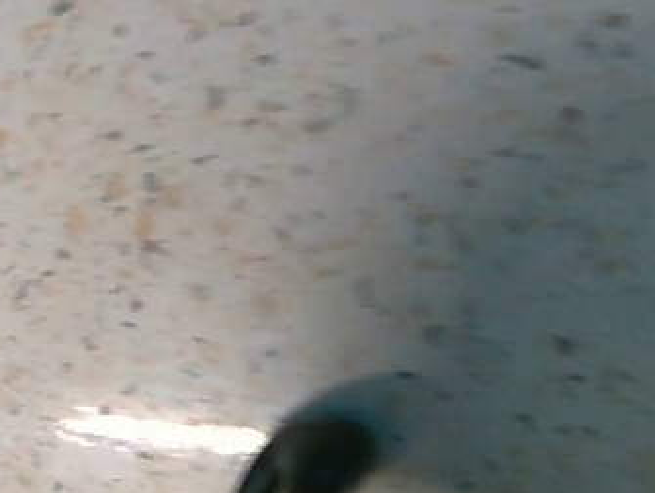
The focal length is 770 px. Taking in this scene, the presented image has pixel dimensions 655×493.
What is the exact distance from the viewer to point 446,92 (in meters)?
0.099

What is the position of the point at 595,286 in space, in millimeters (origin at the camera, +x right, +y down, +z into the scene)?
(35, 5, 98)

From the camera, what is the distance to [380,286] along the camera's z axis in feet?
0.346

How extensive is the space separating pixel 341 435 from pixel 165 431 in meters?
0.028

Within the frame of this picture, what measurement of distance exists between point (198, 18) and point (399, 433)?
0.064 metres

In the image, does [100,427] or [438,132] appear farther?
[100,427]

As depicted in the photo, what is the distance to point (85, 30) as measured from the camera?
0.363 ft

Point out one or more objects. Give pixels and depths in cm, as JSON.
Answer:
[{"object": "blurred black earbud", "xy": [317, 456], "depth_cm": 10.9}]

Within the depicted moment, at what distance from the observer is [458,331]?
104 millimetres

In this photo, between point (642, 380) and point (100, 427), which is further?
point (100, 427)

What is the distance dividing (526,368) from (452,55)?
4.3 cm

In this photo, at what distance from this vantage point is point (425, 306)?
104 mm

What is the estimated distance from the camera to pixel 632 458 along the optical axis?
0.100 meters

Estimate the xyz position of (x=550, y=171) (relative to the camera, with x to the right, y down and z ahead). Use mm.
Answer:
(29, -10, 97)

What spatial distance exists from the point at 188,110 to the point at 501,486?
0.069 m

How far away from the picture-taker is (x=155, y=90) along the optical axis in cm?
10.9

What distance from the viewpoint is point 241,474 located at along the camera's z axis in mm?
117
